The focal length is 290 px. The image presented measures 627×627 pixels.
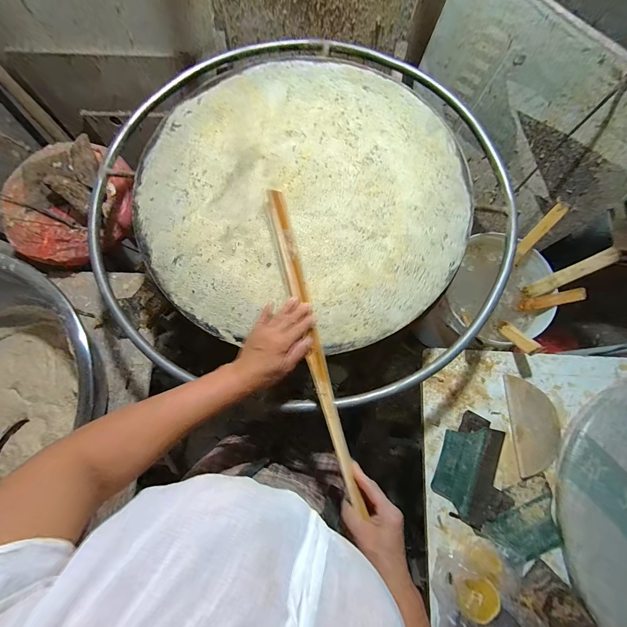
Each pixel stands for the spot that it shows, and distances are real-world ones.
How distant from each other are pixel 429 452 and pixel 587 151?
30.21 inches

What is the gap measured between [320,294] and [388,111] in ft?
1.395

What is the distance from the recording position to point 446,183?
1.866 feet

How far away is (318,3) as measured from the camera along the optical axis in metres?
0.710

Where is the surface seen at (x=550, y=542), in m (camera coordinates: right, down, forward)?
(0.484, 0.467, 0.596)

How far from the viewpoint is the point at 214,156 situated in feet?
1.884

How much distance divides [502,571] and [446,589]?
120 mm

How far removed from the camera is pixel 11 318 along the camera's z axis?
70.4 centimetres

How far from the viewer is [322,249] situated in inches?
21.02

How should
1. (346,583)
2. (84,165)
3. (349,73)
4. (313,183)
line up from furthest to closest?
(84,165), (349,73), (313,183), (346,583)

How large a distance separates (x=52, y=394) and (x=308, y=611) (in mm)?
745

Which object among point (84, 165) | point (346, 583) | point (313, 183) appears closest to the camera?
point (346, 583)

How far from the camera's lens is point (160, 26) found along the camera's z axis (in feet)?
2.469

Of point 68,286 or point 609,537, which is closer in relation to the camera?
point 609,537

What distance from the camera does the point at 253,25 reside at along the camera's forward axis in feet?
2.481

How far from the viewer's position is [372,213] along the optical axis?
55.1cm

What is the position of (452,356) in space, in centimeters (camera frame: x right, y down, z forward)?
(23.8, 7.3, 50.3)

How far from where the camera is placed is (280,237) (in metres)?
0.518

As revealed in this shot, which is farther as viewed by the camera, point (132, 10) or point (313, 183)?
point (132, 10)

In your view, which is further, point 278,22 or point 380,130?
point 278,22

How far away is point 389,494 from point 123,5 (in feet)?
5.782

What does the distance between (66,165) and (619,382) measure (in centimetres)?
141.4

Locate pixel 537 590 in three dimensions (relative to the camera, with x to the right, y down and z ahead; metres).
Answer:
(0.436, 0.539, 0.569)
